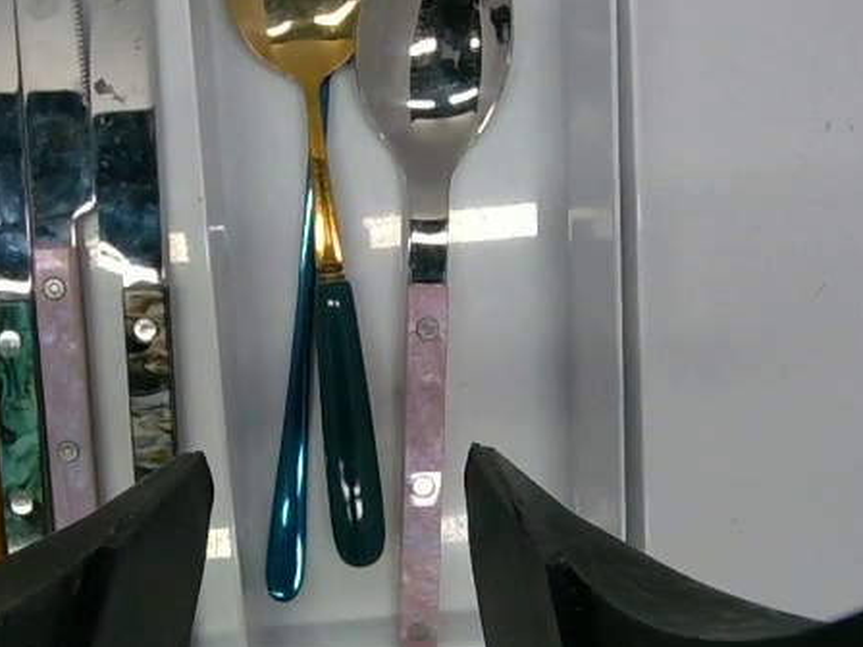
If I wanted my jaws lined up with the silver spoon at pixel x=434, y=12, how far would I slide sideways? Round it. Use a full sentence.

The left/right displacement of the silver spoon at pixel x=434, y=12 relative to the tool tip is 1 in right.

Distance from the end of the fingers to the handle at pixel x=353, y=478, please. Round it. Reply in plain English.

Straight-line range from the fingertips to the handle at pixel x=353, y=478: 3 in.

How far ahead of your fingertips is the silver spoon at pixel x=434, y=12, counting only the way the gripper faces? Round it. Use a full sentence.

Moving straight along its axis, the tool tip reaches the level of the silver spoon at pixel x=434, y=12 after 4 in.

